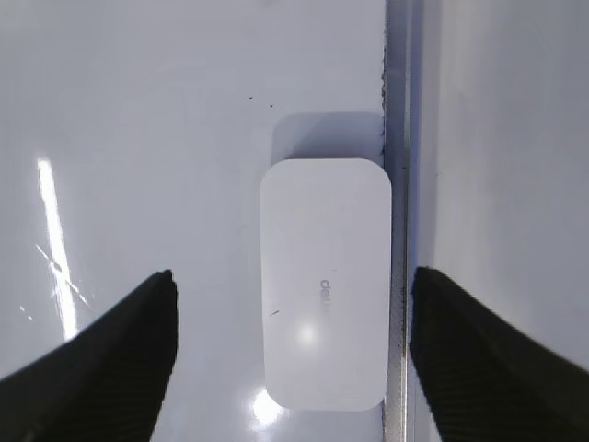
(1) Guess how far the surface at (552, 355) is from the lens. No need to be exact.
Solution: ~8 cm
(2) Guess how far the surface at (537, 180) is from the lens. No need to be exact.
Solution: ~24 cm
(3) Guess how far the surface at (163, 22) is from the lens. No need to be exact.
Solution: ~23 cm
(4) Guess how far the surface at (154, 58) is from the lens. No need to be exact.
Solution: ~23 cm
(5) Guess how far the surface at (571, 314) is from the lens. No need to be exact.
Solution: ~25 cm
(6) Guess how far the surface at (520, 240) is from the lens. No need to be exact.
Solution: ~24 cm
